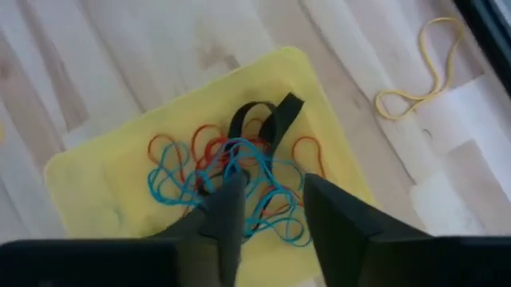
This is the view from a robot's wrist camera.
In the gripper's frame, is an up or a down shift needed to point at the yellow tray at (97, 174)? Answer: down
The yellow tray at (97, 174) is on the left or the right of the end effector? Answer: left
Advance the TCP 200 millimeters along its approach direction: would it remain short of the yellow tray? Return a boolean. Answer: false
